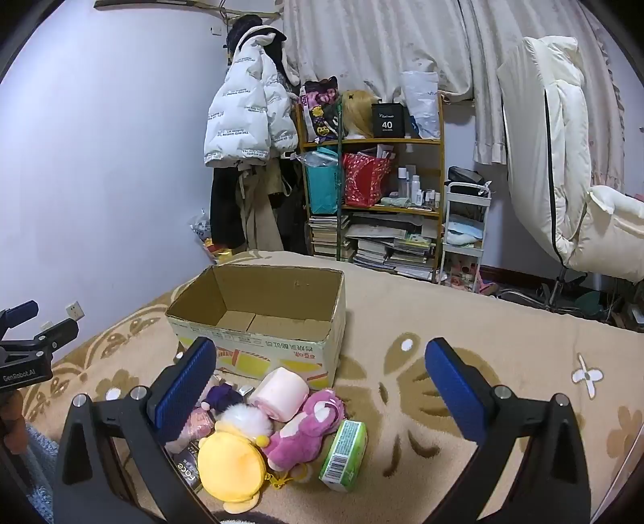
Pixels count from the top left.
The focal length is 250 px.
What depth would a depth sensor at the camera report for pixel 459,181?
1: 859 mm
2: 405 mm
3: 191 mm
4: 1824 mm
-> 1
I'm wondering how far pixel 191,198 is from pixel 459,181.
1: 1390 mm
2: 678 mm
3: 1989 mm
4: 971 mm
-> 1
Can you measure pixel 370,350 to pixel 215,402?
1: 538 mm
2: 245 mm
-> 2
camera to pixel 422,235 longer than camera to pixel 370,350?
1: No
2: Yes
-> 2
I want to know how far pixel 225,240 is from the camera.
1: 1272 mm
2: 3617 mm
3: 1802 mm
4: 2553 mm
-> 1
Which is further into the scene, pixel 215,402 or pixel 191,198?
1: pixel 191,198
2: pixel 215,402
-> 1
